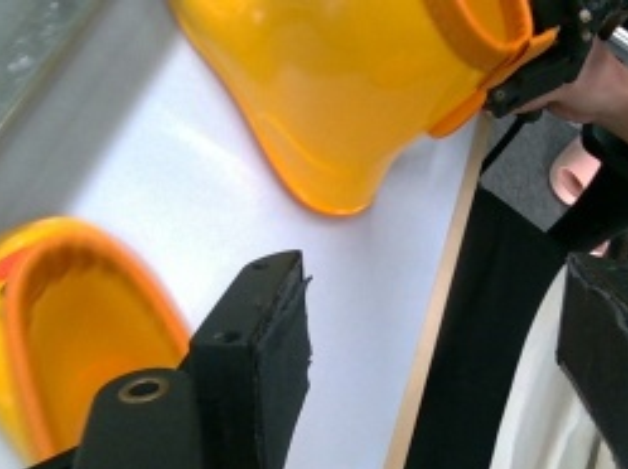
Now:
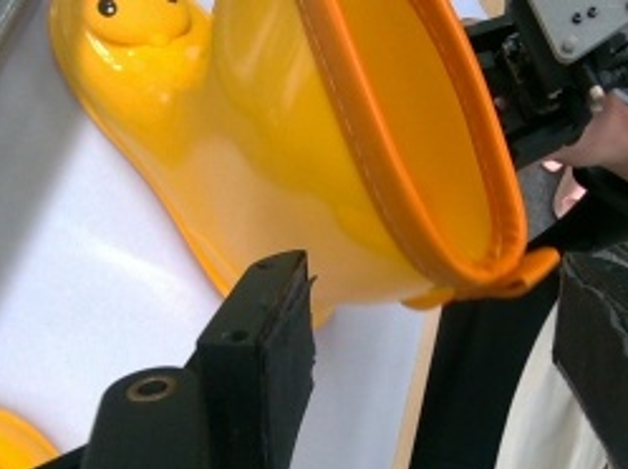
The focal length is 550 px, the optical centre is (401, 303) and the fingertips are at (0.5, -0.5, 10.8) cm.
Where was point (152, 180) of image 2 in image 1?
[231, 82]
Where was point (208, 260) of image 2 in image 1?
[271, 149]
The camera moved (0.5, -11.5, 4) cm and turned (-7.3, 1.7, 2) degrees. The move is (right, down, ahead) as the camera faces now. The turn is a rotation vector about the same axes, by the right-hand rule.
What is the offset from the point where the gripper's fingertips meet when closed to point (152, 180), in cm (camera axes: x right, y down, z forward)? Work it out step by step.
In image 1: (231, 82)
Lens distortion: small
Corrected for the turn = (231, 82) rotated by (7.3, -1.7, -2) degrees = (192, 0)
Disparity in y = 0 - 180 = -180 px
Pixels from centre = 0 - 303 = -303 px
Depth = (focal length × move down - pixels from centre × move ahead) / disparity = (550 × (-11.5) - (-303) × 4) / (-180) = (-6325 - (-1212)) / (-180) = -5113 / (-180) = 28.4 cm
Right of the camera = (x - centre x) × depth / focal length = (152 - 401) × 28.4 / 550 = -12.9 cm
Down from the camera = (y - centre y) × depth / focal length = (180 - 303) × 28.4 / 550 = -6.4 cm
From the fingertips = (right, down, depth) - fingertips = (-12.9, -6.4, 28.4) - (0.5, -0.5, 10.8) = (-13.4, -5.9, 17.6) cm
Between the fingers? no
